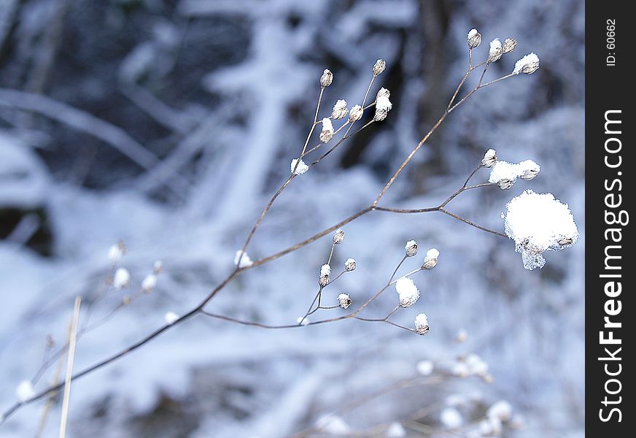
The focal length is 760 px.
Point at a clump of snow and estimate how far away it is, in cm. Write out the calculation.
Location: (539, 226)
Edges: (515, 196), (559, 250)
Span in the image = √((559 − 515)² + (250 − 196)²) = 70 px
Physical span ≈ 2.1 cm
Distance from the camera = focal length × physical span / span in the image = 760 × 2.1 / 70 = 22.8 cm
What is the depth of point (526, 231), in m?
0.228
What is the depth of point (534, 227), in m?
0.227
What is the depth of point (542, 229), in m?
0.228
